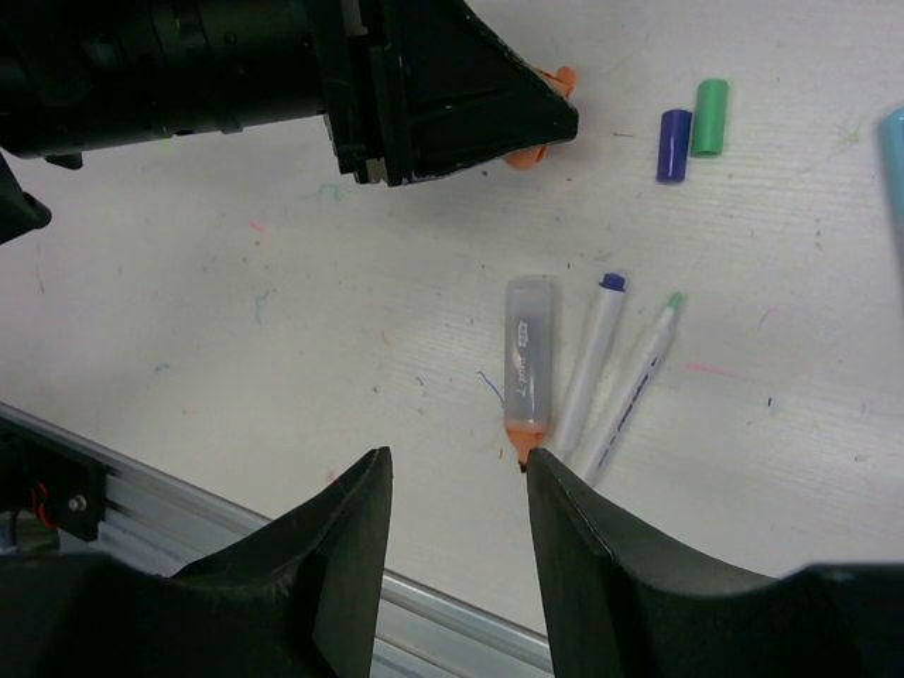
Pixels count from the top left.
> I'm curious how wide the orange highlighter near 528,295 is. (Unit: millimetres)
About 24 mm across.
